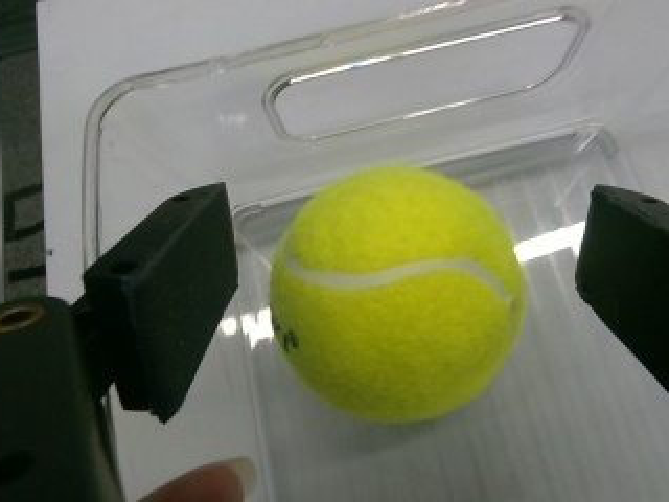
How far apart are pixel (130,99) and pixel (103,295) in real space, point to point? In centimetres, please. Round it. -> 6 cm.
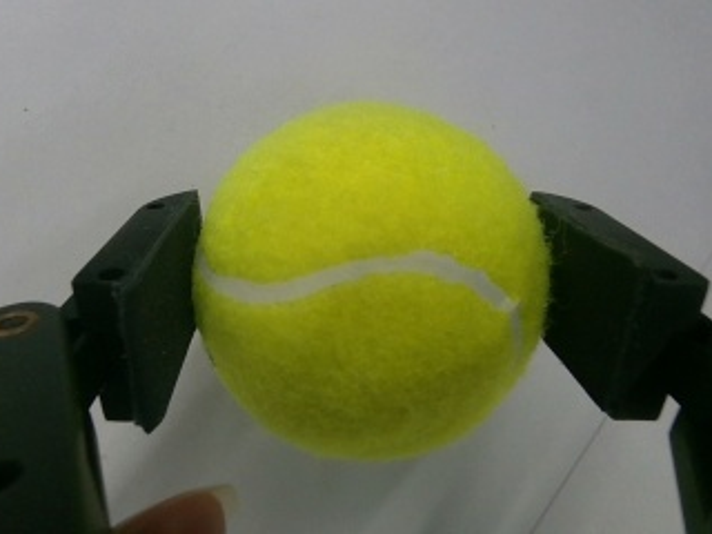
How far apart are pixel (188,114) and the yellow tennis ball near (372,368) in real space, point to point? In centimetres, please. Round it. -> 10 cm.
